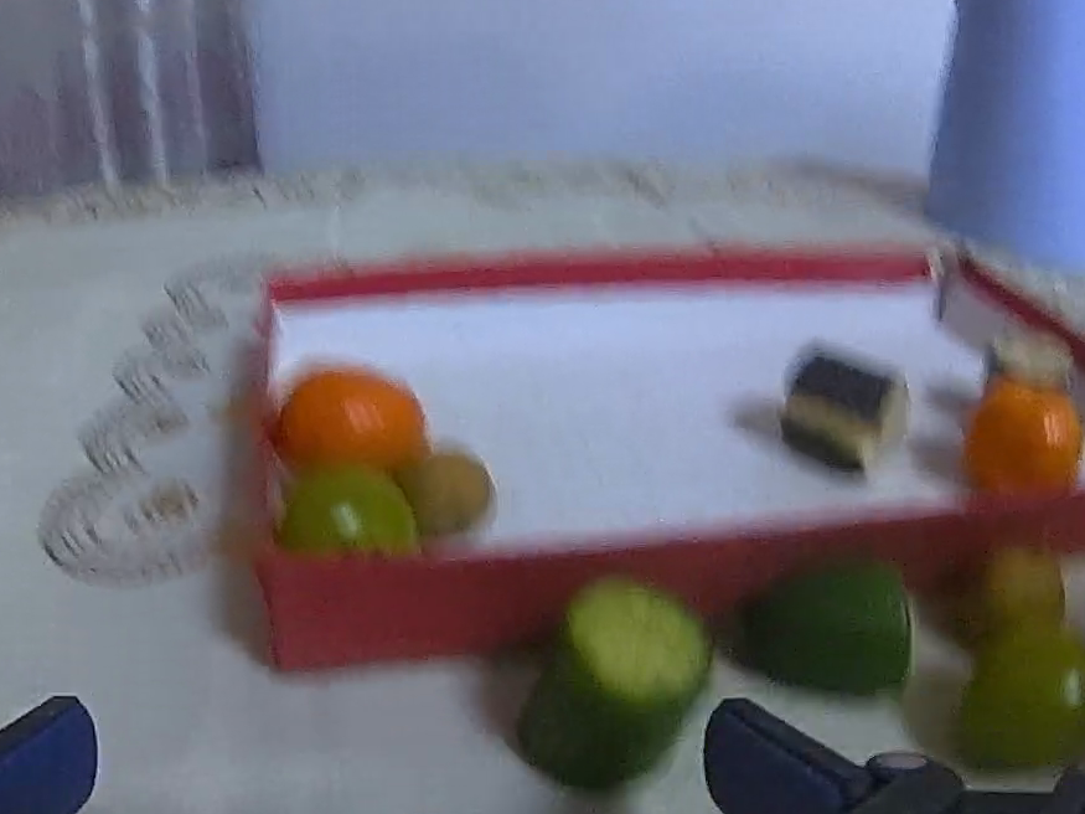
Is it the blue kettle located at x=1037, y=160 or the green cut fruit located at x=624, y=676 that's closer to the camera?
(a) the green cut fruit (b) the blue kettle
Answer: (a)
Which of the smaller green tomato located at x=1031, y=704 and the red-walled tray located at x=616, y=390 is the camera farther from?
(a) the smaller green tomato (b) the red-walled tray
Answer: (b)
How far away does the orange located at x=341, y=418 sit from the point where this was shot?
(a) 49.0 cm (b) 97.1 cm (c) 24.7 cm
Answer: (c)
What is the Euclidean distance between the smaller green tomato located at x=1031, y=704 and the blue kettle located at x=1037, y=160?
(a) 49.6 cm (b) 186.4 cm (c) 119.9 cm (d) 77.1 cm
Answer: (a)
